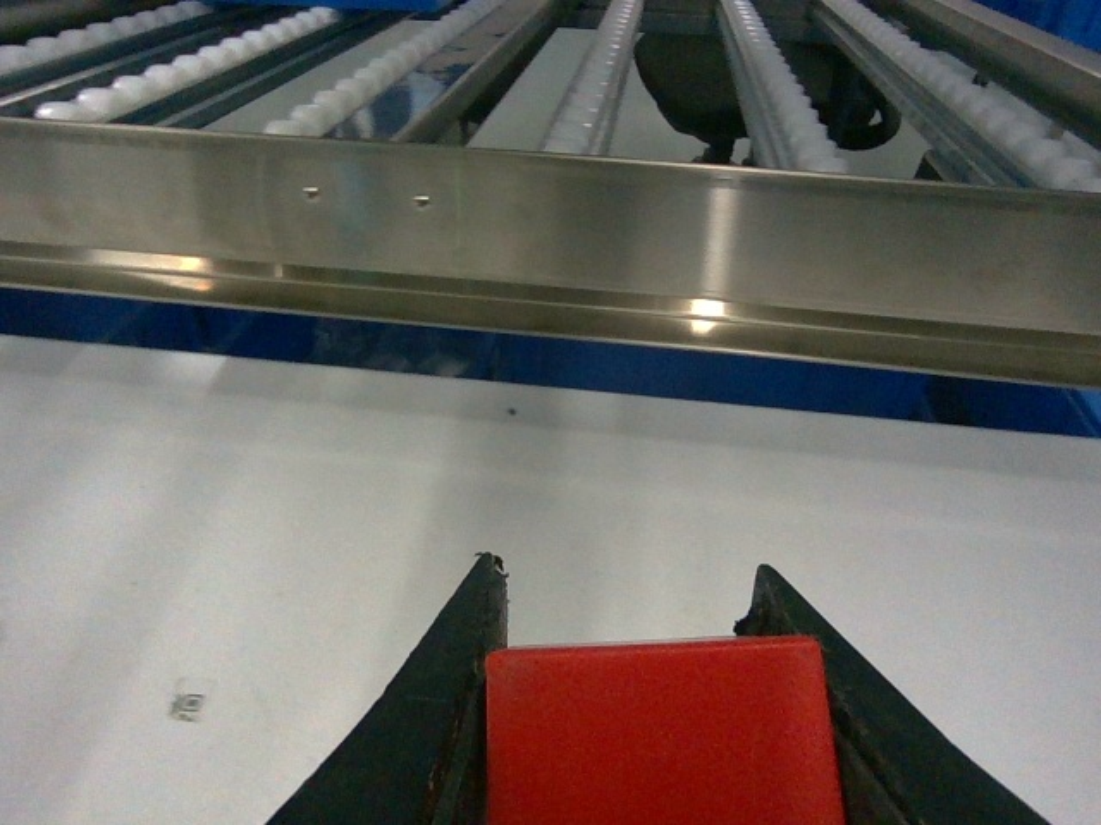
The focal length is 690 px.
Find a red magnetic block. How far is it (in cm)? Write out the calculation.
Pixel: (709, 731)
Edges: (489, 730), (831, 730)
Size in pixels = 831 - 489 = 342 px
Real size ≈ 3.3 cm
Depth = focal length × real size / size in pixels = 690 × 3.3 / 342 = 6.7 cm
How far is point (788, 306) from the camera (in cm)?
34.4
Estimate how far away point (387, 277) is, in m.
0.365
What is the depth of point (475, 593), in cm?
8.4
